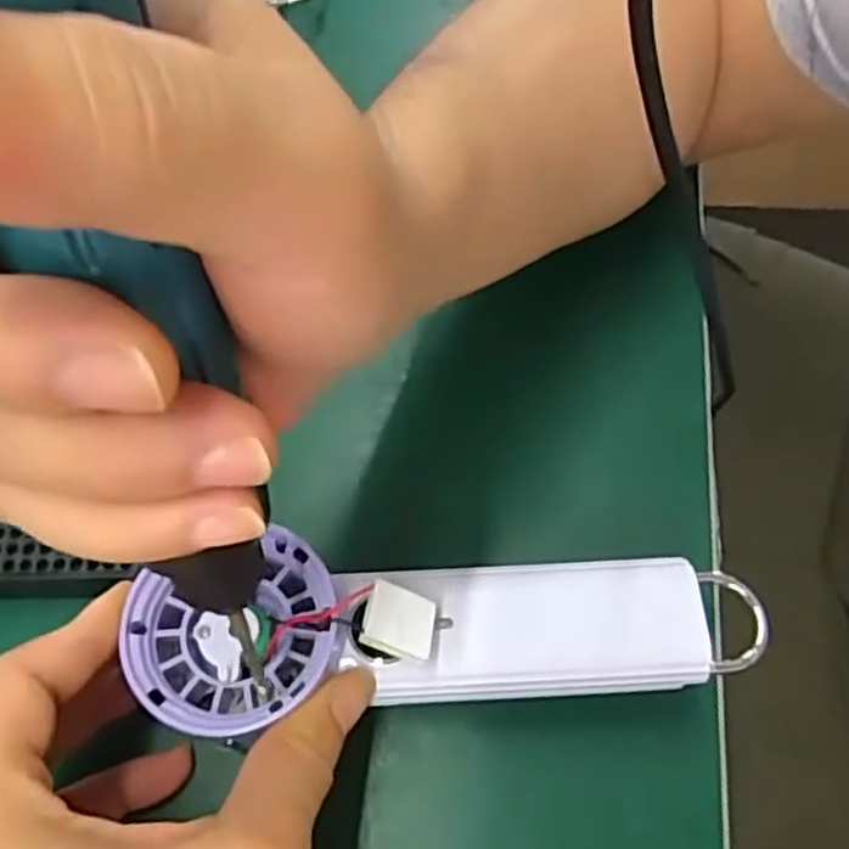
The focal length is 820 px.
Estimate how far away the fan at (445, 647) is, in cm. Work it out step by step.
Opposite edges: (121, 668), (756, 594)
True size ≈ 19.3 cm
Size in pixels = √((756 − 121)² + (668 − 594)²) = 639 px
Distance = focal length × true size / size in pixels = 820 × 19.3 / 639 = 24.8 cm
